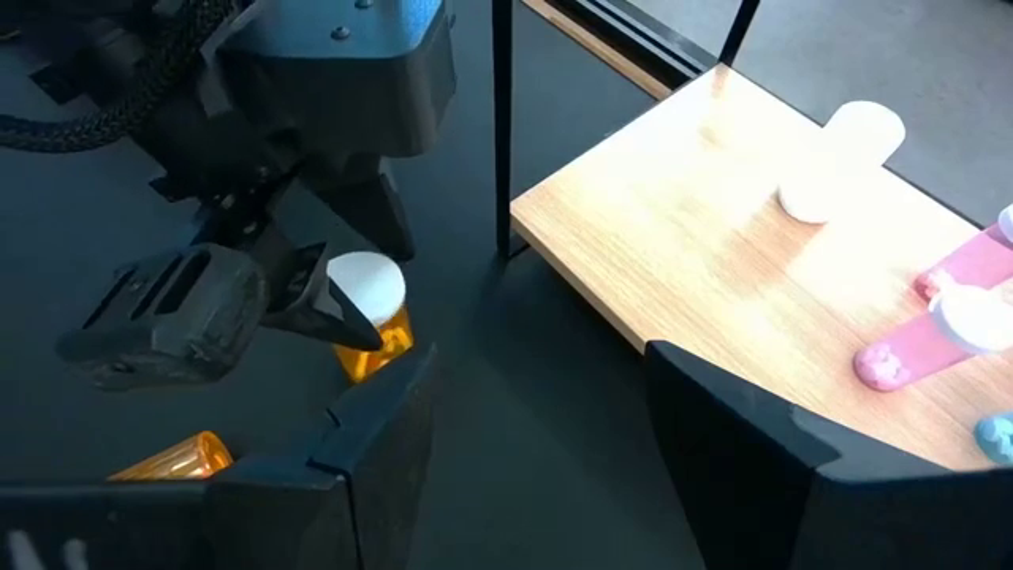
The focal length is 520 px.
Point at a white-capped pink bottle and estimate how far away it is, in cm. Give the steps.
Pixel: (975, 266)
Edges: (962, 246), (994, 285)
Size in pixels = √((994 - 962)² + (285 - 246)²) = 50 px
Real size ≈ 2.3 cm
Depth = focal length · real size / size in pixels = 520 · 2.3 / 50 = 23.9 cm
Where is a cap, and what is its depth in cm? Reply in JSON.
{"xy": [364, 271], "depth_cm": 24.6}
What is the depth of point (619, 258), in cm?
27.7
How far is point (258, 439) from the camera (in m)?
0.275
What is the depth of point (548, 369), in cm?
29.5
